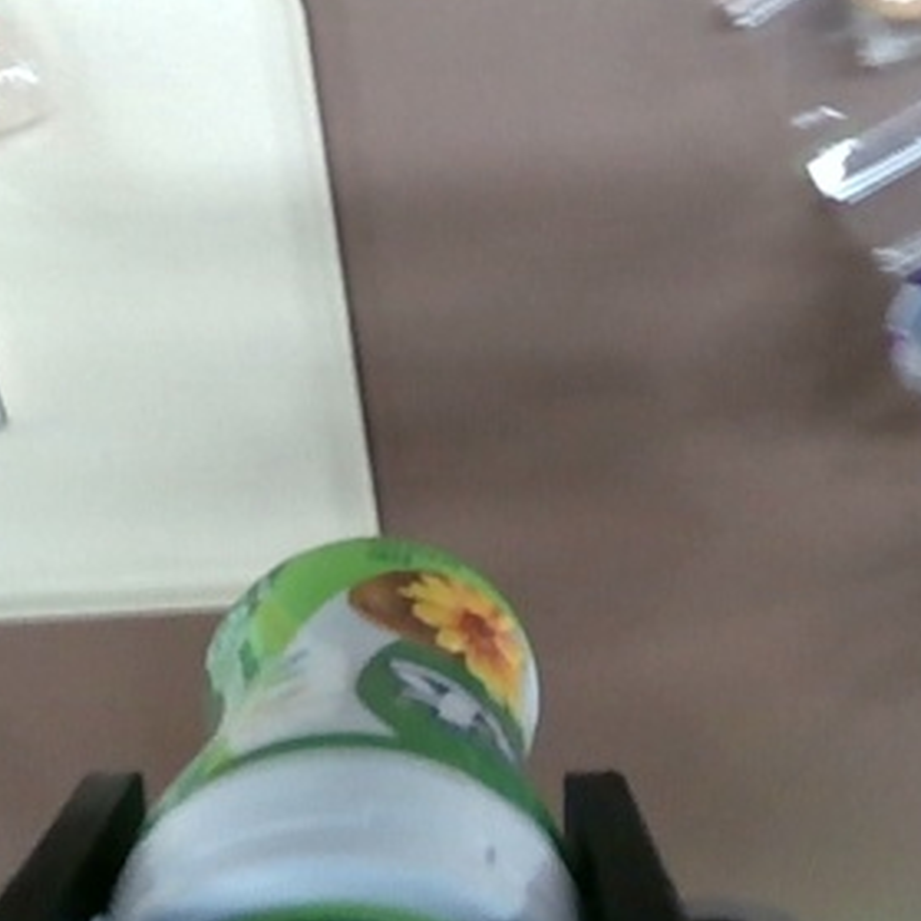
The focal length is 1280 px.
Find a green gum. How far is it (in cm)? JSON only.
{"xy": [344, 906], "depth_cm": 11.6}
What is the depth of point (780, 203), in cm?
46.8
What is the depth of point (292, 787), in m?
0.128
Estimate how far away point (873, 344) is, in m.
0.483
